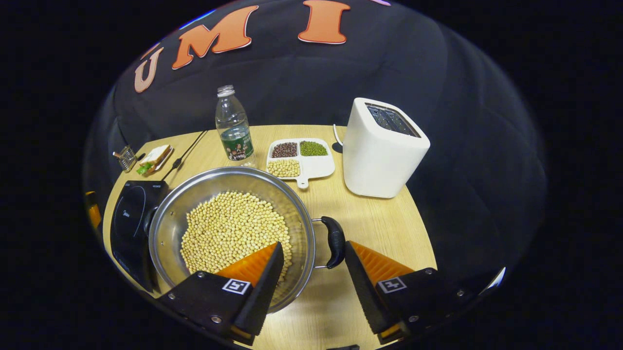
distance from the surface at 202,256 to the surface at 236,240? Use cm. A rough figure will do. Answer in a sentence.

distance from the surface at 202,256 to the surface at 236,240 is roughly 7 cm

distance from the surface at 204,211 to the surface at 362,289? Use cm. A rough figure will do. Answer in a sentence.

distance from the surface at 204,211 to the surface at 362,289 is roughly 28 cm

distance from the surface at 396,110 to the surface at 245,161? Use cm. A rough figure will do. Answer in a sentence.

distance from the surface at 396,110 to the surface at 245,161 is roughly 36 cm

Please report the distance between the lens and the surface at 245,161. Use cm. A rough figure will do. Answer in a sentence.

The surface at 245,161 appears at a camera distance of 29 cm.

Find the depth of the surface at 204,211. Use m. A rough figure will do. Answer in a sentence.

The surface at 204,211 is at a depth of 0.23 m.

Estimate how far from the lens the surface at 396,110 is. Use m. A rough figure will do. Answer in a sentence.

From the viewpoint of this photo, the surface at 396,110 is 0.29 m away.

